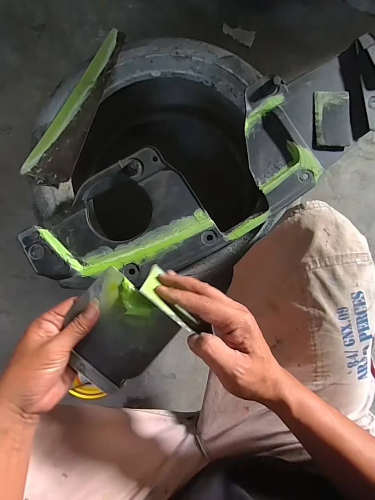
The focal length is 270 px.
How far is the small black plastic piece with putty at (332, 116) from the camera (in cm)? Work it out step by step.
Opposite edges: (332, 91), (333, 148)
Actual span ≈ 11.4 cm
Span in the image = √((333 - 332)² + (148 - 91)²) = 57 px
Distance = focal length · actual span / span in the image = 270 · 11.4 / 57 = 54.0 cm
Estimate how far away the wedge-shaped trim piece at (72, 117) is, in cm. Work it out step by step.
Opposite edges: (124, 35), (34, 180)
Actual span ≈ 33.9 cm
Span in the image = √((124 - 34)² + (180 - 35)²) = 171 px
Distance = focal length · actual span / span in the image = 270 · 33.9 / 171 = 53.5 cm
